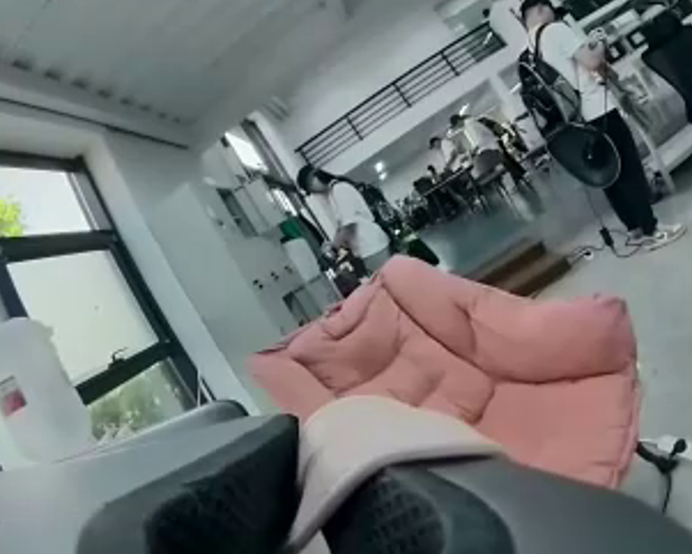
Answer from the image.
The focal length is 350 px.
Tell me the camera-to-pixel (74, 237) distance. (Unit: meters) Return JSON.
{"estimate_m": 1.74}

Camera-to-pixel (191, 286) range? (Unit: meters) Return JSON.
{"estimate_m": 2.07}

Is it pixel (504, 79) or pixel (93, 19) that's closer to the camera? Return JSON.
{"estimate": "pixel (93, 19)"}

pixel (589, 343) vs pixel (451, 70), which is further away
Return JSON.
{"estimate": "pixel (451, 70)"}

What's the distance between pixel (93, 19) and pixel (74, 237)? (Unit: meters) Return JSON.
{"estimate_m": 1.33}

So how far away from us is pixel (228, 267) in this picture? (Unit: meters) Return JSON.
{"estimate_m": 2.00}

